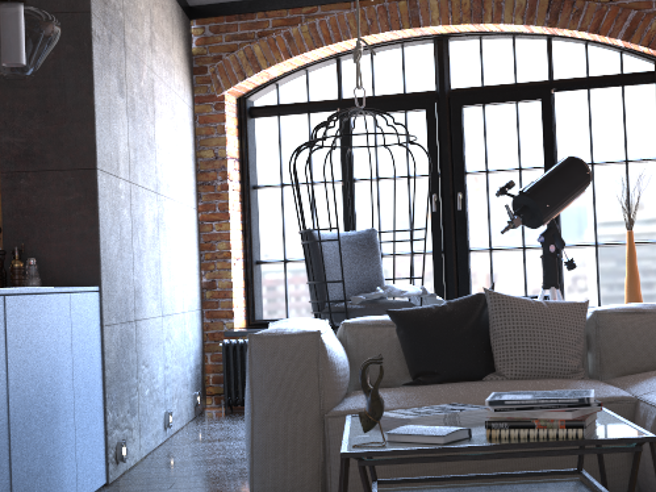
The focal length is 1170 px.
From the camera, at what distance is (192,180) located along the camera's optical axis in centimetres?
777

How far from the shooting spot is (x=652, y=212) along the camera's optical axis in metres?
43.5

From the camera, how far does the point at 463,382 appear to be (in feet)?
15.1

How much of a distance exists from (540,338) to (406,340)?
53 centimetres

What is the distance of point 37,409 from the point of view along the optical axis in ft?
13.3

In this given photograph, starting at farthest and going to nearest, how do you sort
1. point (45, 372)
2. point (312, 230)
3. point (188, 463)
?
point (312, 230) > point (188, 463) > point (45, 372)

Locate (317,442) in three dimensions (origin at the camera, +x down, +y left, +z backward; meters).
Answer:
(0.69, 0.03, -4.09)

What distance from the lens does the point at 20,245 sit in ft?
16.6

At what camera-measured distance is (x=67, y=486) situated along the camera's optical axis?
4385 millimetres

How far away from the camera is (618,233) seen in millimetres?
43925

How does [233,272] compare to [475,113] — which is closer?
[233,272]

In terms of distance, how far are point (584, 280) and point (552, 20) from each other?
38.1 meters

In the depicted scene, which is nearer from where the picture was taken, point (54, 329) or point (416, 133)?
point (54, 329)

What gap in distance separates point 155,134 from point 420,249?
1545 inches

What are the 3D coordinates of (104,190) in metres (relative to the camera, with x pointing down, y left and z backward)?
(-0.24, 0.97, -5.16)

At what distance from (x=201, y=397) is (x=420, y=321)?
11.1 ft

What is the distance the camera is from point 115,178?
5386mm

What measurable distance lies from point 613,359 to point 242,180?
3.90 meters

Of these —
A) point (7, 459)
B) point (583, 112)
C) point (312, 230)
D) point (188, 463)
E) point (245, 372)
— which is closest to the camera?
point (7, 459)

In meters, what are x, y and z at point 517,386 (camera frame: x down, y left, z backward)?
(0.52, -0.70, -4.29)

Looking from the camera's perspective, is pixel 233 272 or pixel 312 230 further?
pixel 233 272

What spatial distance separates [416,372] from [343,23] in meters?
3.60

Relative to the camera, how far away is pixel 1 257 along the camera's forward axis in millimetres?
4965
